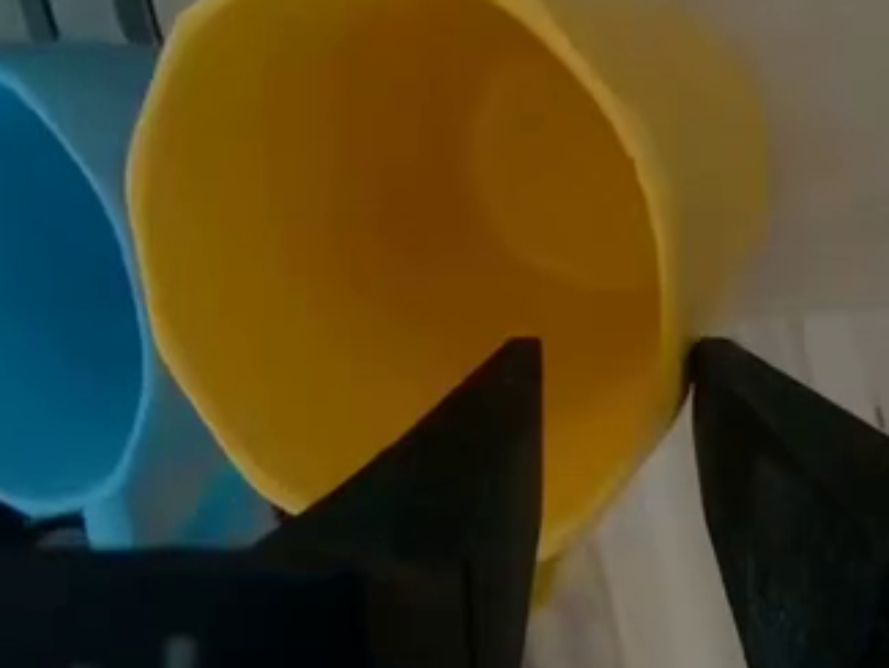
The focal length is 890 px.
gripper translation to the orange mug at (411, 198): left 37 mm; up 5 mm; forward 60 mm
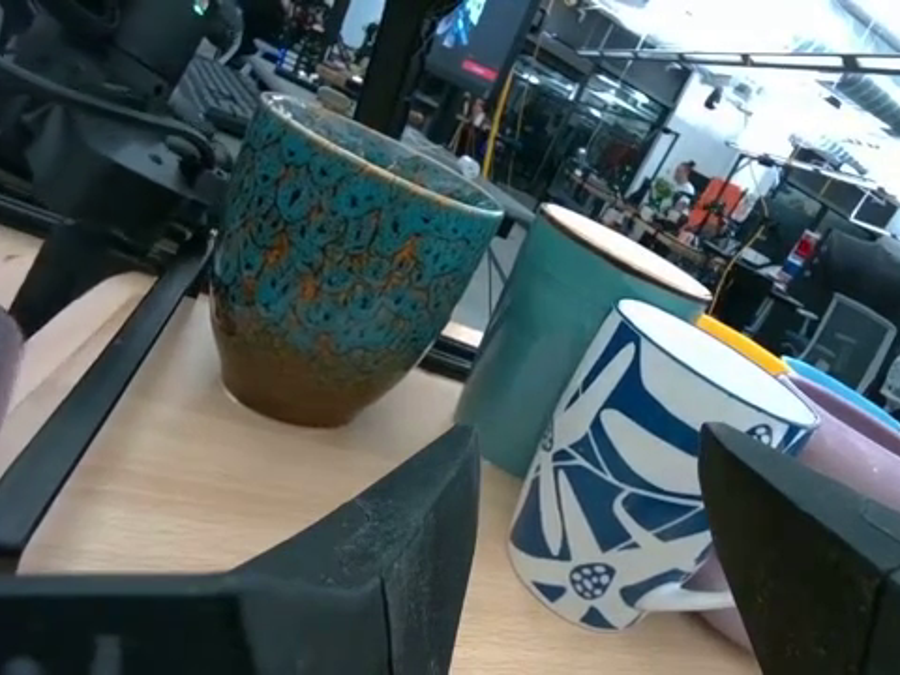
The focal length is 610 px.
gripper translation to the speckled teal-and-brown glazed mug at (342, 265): left 77 mm; up 7 mm; forward 103 mm
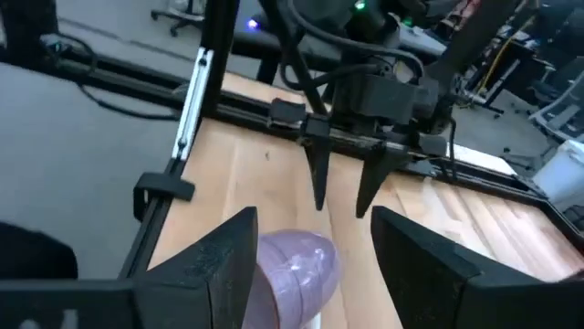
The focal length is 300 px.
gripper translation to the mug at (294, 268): left 8 mm; down 95 mm; forward 85 mm
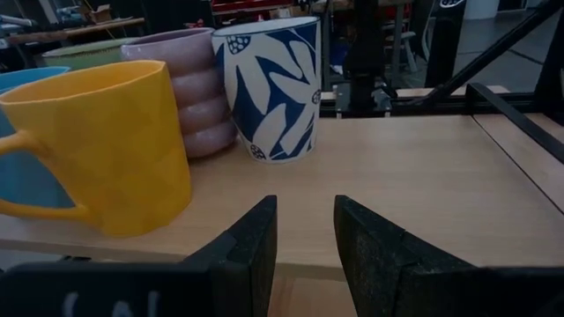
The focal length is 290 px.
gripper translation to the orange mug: left 107 mm; up 11 mm; forward 51 mm
